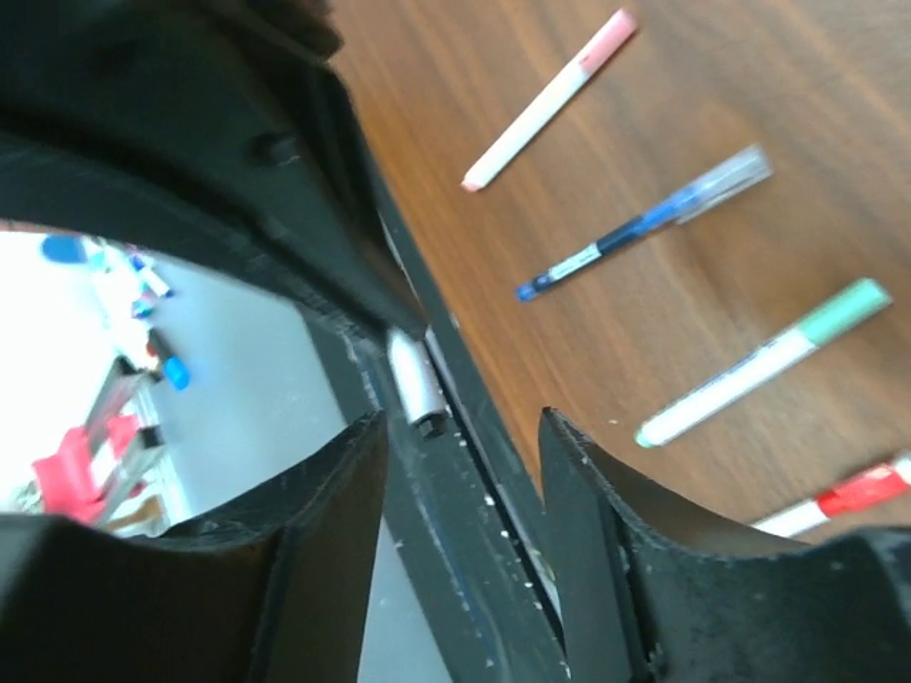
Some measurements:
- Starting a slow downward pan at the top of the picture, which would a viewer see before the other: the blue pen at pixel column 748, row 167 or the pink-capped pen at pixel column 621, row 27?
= the pink-capped pen
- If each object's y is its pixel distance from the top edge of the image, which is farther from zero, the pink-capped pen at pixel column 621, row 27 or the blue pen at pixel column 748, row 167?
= the blue pen
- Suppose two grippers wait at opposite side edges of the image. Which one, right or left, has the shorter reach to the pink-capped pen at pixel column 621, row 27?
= right
